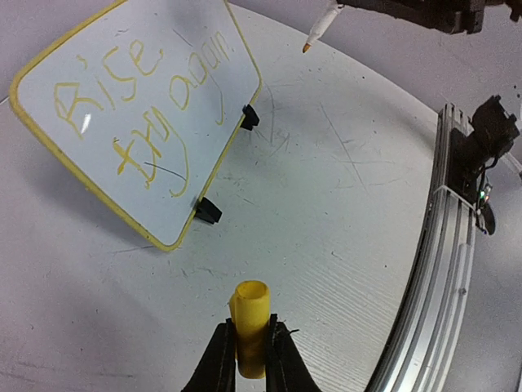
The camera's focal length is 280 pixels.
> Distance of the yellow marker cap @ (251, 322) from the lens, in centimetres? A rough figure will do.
8
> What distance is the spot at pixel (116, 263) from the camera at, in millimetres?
262
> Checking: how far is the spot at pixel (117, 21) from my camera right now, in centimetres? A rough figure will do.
18
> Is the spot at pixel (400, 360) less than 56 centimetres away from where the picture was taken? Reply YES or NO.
YES
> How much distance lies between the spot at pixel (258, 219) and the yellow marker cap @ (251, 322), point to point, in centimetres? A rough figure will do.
24
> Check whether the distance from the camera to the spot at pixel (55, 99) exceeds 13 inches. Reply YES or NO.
NO
